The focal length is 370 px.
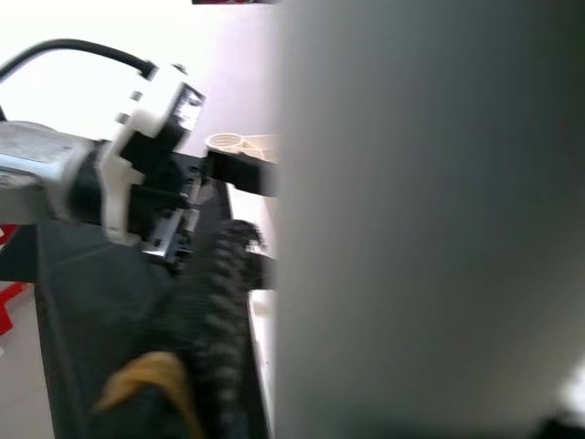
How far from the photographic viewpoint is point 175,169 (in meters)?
0.219

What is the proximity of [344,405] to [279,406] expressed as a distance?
1.4cm

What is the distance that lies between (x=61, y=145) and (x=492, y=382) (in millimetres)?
218

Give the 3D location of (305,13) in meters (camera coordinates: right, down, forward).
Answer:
(0.002, -0.030, 0.055)

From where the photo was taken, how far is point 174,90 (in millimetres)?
163

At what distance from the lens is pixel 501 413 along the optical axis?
0.222 feet

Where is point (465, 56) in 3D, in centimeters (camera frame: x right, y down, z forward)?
(2.2, -2.1, 4.7)

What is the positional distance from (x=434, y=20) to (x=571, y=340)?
0.055 m

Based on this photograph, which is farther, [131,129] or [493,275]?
[131,129]

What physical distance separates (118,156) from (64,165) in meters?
0.031

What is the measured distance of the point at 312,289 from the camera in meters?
0.062

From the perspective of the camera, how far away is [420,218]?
0.052 meters

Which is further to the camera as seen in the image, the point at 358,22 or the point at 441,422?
the point at 441,422

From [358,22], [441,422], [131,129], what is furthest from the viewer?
[131,129]

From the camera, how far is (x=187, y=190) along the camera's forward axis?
0.229 m

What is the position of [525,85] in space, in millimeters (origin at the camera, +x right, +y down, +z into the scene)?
(29, -16, 45)

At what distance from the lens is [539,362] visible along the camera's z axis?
0.063 m

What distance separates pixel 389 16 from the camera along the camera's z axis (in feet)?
0.153

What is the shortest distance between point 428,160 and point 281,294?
0.108 feet

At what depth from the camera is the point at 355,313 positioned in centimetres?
5.9

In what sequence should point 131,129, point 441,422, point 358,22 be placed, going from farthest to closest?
point 131,129 → point 441,422 → point 358,22

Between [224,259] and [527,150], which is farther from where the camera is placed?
[224,259]
